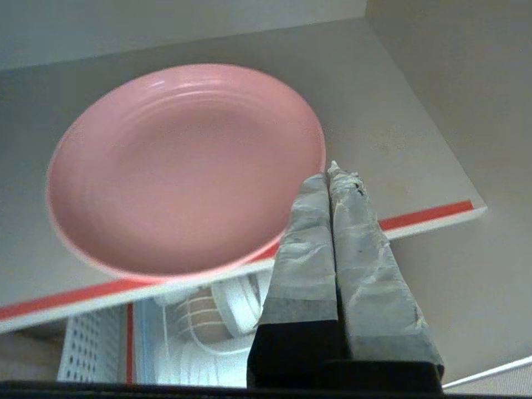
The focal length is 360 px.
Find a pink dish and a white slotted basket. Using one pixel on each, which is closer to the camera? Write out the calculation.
Pink dish: at (185, 158), depth ≈ 29.2 cm
White slotted basket: at (91, 351), depth ≈ 49.5 cm
Depths: 29.2 < 49.5
Closer to the camera: pink dish
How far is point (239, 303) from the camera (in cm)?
43.4
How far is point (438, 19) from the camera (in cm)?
27.1
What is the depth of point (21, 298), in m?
0.235
